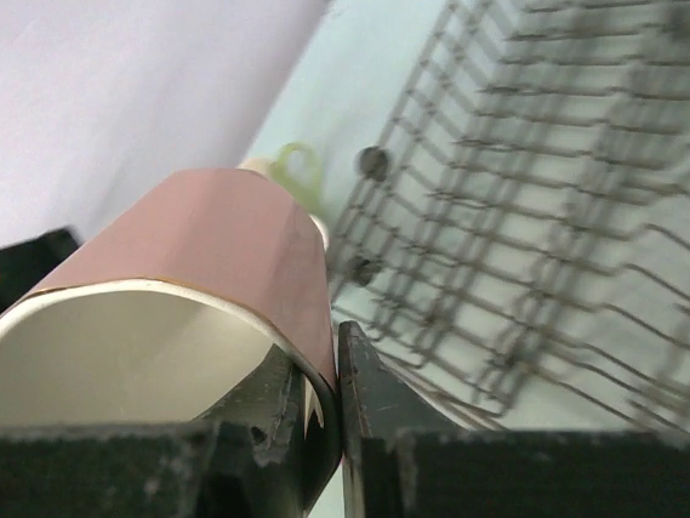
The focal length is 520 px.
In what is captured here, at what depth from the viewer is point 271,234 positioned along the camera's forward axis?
0.478 ft

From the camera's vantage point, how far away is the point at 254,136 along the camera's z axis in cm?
88.1

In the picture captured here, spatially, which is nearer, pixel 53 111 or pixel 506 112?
pixel 506 112

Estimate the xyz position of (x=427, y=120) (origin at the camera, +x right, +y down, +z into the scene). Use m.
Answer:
(0.090, -0.151, 0.577)

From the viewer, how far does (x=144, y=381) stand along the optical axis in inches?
6.45

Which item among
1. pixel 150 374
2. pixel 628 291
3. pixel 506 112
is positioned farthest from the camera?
pixel 506 112

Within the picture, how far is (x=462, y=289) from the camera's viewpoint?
1.514ft

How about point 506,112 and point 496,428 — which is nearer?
point 496,428

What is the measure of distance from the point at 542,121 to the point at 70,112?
0.608 metres

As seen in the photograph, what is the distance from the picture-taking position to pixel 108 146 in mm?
750

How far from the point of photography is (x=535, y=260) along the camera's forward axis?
0.427 m

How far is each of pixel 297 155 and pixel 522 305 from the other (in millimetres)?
407

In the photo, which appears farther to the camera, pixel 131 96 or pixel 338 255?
pixel 131 96

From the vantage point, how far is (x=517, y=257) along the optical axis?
43.9cm

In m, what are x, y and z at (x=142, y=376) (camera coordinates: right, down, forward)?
(-0.065, 0.037, 0.163)

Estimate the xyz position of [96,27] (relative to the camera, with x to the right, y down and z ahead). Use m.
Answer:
(-0.338, -0.315, 0.694)

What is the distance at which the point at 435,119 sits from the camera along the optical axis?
570mm

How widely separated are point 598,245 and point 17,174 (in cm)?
70.9

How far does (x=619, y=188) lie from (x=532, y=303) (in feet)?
0.355

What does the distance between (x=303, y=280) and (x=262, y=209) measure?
30 millimetres

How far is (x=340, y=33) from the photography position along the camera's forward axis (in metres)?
0.784

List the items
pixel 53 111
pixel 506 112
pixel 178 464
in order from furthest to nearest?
pixel 53 111
pixel 506 112
pixel 178 464

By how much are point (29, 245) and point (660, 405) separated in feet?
1.423
